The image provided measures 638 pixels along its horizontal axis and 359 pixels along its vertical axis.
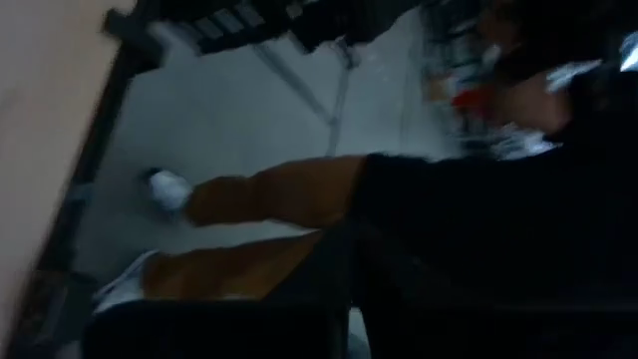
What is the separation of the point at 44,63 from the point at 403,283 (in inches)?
12.96

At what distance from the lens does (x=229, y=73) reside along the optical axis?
121.7 cm

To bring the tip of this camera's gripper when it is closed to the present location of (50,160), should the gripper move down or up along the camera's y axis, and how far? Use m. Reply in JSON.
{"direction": "up", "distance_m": 0.038}

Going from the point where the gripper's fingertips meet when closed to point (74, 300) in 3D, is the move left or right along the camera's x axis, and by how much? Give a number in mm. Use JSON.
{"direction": "left", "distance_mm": 186}

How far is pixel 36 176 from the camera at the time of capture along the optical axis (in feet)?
0.831

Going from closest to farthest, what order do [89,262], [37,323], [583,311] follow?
1. [583,311]
2. [37,323]
3. [89,262]

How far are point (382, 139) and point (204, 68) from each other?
1425mm

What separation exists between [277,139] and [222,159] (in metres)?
0.322

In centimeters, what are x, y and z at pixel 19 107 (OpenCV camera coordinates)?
(-23.0, -5.8, 24.4)

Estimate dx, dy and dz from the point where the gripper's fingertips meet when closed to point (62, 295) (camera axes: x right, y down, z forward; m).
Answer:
(-0.191, 0.060, 0.113)

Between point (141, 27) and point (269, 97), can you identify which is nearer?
point (141, 27)

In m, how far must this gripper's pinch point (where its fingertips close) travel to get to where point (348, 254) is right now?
0.030

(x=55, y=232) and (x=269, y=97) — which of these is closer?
(x=55, y=232)

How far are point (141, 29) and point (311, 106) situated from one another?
4.520 feet

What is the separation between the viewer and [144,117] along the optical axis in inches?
37.60

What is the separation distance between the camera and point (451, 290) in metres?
0.061

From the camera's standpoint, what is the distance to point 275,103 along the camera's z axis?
1431 mm

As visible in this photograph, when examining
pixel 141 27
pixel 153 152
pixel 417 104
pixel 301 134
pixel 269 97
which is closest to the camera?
pixel 141 27

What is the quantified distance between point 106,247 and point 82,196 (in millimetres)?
700

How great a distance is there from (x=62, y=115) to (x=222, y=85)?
98.1 centimetres

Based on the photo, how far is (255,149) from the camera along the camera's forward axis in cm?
132.7

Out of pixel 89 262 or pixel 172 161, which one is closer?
pixel 89 262

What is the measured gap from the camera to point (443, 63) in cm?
306.9

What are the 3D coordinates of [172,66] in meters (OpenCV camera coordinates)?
(-0.477, -0.375, 1.031)

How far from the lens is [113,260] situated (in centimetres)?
86.5

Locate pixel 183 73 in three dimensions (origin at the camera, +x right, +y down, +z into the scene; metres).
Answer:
(-0.453, -0.362, 1.060)

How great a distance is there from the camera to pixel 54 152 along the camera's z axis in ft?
0.863
